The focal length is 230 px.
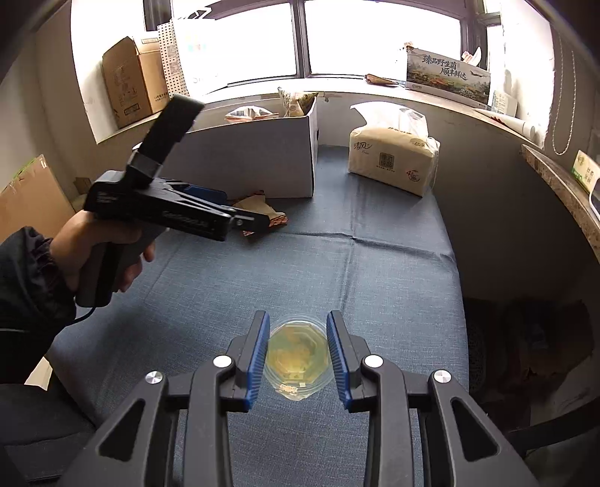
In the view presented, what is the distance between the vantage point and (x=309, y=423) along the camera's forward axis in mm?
137

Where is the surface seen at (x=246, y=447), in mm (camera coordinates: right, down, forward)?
(-36, 139, 126)

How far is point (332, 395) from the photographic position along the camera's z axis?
151 mm

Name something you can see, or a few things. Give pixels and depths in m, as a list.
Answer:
- blue cloth [375,281]: 0.217 m
- yellow jelly cup [297,357]: 0.121 m

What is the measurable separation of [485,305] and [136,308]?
42.31 inches

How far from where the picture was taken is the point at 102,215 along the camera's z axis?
12.7 cm

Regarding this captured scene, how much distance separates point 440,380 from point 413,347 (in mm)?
124

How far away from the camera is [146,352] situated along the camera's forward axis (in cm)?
18.0

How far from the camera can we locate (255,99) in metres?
0.42

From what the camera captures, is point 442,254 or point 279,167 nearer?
point 442,254

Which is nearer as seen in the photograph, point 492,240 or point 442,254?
point 442,254

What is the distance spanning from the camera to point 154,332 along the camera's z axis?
0.641ft

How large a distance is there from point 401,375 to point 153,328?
9.02 inches

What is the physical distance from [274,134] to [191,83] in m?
0.76

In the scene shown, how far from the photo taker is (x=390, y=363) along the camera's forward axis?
73mm

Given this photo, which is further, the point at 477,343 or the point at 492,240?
the point at 477,343

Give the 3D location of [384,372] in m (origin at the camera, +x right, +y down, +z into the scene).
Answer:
(0.031, 0.039, 0.069)

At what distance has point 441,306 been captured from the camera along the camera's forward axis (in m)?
0.19
